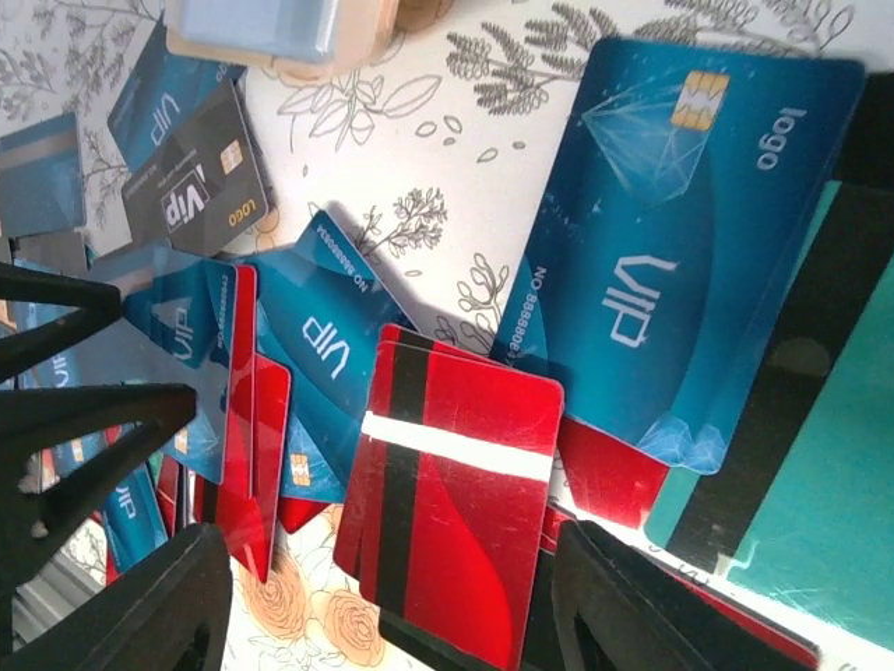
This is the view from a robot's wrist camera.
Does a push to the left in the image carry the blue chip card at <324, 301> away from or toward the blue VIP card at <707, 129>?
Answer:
away from
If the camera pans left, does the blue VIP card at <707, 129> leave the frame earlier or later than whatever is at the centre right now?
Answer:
earlier
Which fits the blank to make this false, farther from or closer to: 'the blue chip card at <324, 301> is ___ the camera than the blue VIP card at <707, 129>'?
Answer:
closer to
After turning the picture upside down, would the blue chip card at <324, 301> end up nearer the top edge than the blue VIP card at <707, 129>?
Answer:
yes
